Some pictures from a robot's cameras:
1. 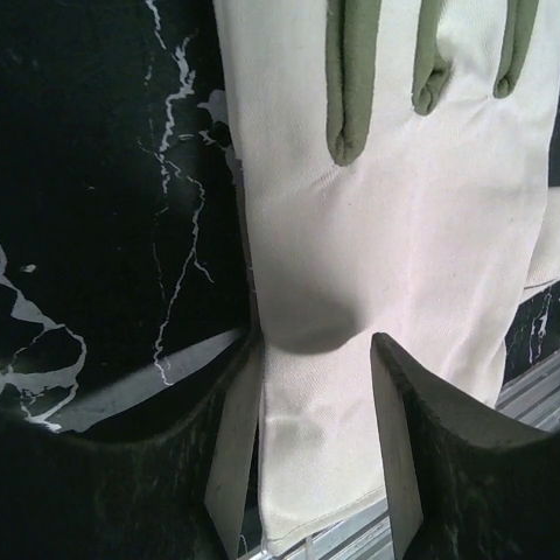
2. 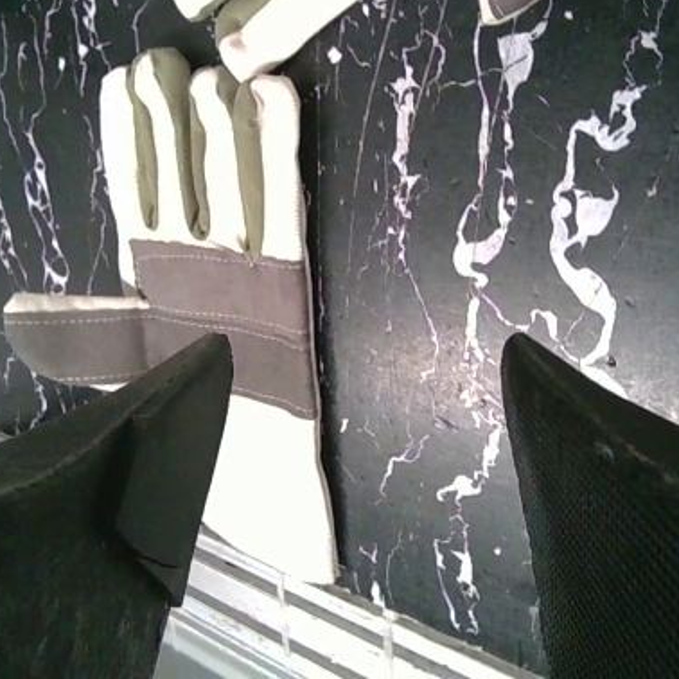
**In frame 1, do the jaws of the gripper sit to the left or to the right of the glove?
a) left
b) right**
a

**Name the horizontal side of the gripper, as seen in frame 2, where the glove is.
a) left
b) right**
a

